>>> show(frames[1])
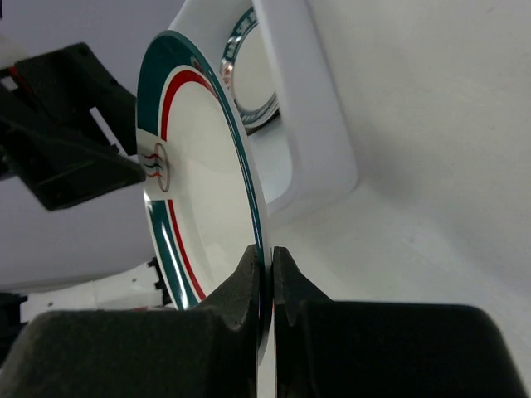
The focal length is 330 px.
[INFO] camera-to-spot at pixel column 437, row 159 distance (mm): 363
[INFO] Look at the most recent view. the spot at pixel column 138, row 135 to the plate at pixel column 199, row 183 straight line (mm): 72
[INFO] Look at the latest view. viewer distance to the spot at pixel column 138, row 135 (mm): 254
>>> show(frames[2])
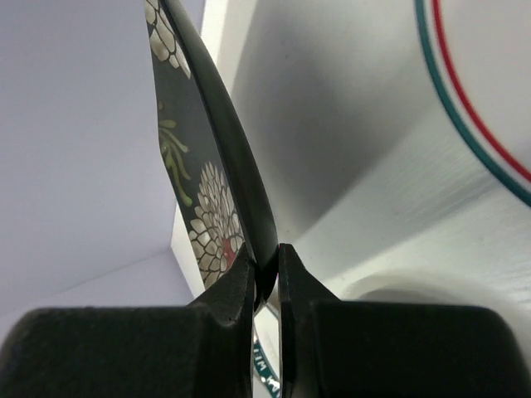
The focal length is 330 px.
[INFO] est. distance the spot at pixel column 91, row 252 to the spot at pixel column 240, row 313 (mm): 741
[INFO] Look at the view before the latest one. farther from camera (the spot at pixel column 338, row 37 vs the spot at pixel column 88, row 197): spot at pixel column 338, row 37
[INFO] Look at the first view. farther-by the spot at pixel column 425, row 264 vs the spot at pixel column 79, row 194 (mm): 136
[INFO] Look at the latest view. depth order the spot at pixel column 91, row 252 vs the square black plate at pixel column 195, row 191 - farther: spot at pixel column 91, row 252
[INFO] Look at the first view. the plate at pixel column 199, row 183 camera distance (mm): 226
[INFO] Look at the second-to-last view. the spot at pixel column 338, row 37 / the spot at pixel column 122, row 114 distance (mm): 349
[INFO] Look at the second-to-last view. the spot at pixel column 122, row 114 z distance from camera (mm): 268
